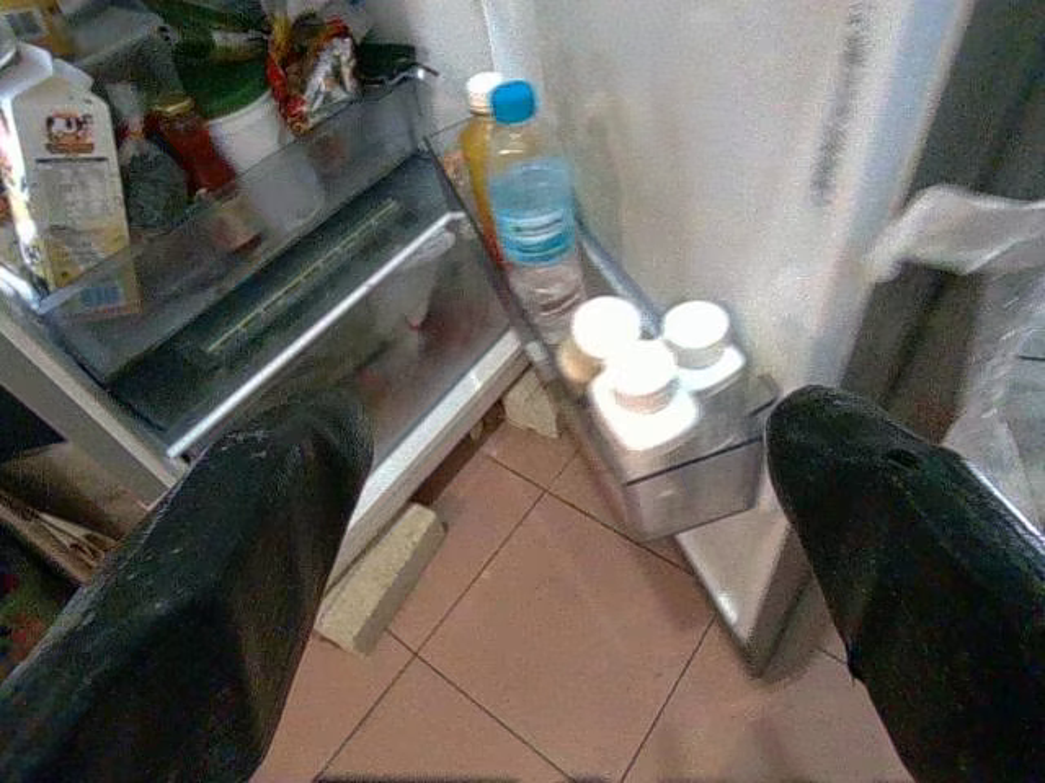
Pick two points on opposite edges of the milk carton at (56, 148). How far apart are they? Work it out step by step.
Real span ≈ 17.6 cm
Edges: (41, 50), (77, 276)
Span in the image = sqrt((77 - 41)^2 + (276 - 50)^2) = 229 px
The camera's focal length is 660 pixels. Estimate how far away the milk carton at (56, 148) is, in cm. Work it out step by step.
Depth = focal length * real span / span in the image = 660 * 17.6 / 229 = 50.7 cm
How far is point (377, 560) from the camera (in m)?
0.847
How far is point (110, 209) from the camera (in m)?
0.566
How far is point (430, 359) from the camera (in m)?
0.853
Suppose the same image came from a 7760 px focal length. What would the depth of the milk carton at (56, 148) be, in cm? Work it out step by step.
Depth = focal length * real span / span in the image = 7760 * 17.6 / 229 = 596.4 cm
